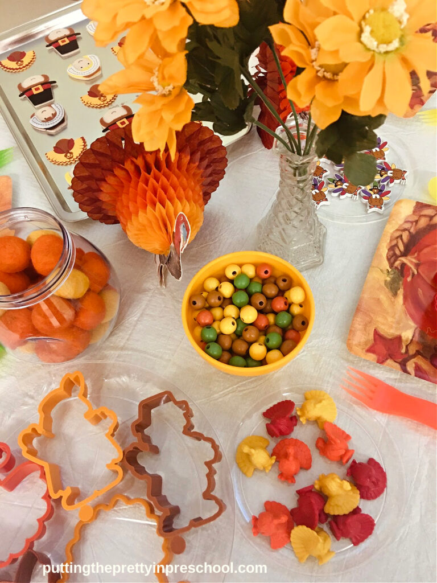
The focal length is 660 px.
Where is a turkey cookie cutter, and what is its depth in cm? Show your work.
Pixel: (156, 478)
Edges: (149, 397), (189, 529)
Size in the image = √((189 - 149)² + (529 - 397)²) = 138 px
True size ≈ 10.2 cm
Depth = focal length × true size / size in the image = 660 × 10.2 / 138 = 48.8 cm
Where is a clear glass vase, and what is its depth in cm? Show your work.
Pixel: (293, 214)
Edges: (293, 132), (293, 265)
Size in the image = 265 - 132 = 133 px
True size ≈ 11.0 cm
Depth = focal length × true size / size in the image = 660 × 11.0 / 133 = 54.6 cm
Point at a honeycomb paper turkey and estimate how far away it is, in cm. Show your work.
Pixel: (151, 188)
Edges: (71, 186), (214, 189)
Size in the image = √((214 - 71)² + (189 - 186)²) = 143 px
True size ≈ 11.1 cm
Depth = focal length × true size / size in the image = 660 × 11.1 / 143 = 51.2 cm
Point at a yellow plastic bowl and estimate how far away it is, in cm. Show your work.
Pixel: (219, 272)
Edges: (194, 275), (305, 341)
Size in the image = √((305 - 194)² + (341 - 275)²) = 129 px
True size ≈ 10.3 cm
Depth = focal length × true size / size in the image = 660 × 10.3 / 129 = 52.7 cm
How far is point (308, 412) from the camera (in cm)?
50.1
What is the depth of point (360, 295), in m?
0.555
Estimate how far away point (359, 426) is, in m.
0.506
